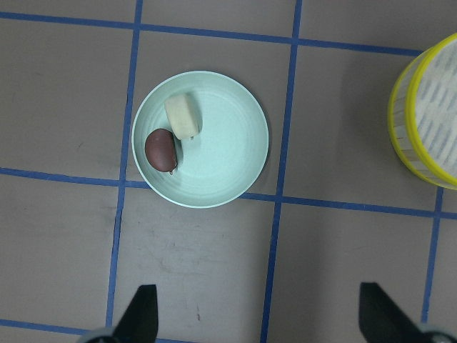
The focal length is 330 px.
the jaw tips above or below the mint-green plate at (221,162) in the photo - Below.
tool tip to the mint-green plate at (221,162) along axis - 349 millimetres.
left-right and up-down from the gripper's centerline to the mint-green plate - Left: 26 millimetres, up: 36 millimetres.
